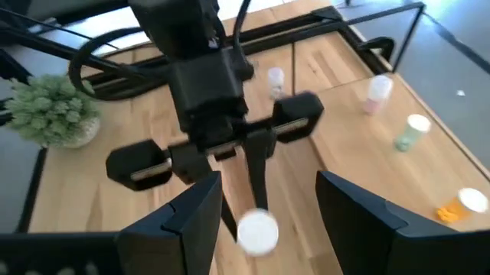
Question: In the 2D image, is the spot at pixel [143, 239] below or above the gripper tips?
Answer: In the 2D image, the spot at pixel [143, 239] is below the gripper tips.

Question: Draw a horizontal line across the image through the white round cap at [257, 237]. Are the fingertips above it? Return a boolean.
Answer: True.

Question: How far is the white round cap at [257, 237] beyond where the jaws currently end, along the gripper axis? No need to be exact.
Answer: Around 2 centimeters forward.

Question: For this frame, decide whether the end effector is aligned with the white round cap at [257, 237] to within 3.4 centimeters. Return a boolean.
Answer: False

